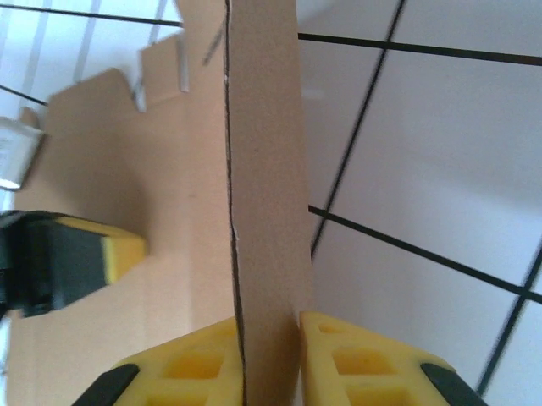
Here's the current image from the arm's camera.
Prompt: What's the 3D distance point (521, 32) to point (378, 271) in millimeters? Format: JSON
Response: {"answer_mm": 131}

Prompt: How far back from the lens is point (179, 300) in millimeters? Format: JSON
Response: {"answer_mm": 246}

Prompt: Checking: how far is point (474, 364) from point (179, 300) in millimeters? Format: JSON
Response: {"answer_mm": 186}

Prompt: What's the extra depth of point (64, 287) beyond point (378, 271) in millimeters? Format: JSON
Response: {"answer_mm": 44}

Prompt: What is the distance between the camera and point (318, 288) in millimeters? Format: JSON
Response: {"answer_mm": 195}

Prompt: What's the straight distance from point (444, 318) over to point (64, 287) in millimeters? Format: JSON
Response: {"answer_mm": 231}

Prompt: Say the depth of point (444, 318). [millimeters] Format: JSON
Response: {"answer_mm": 162}

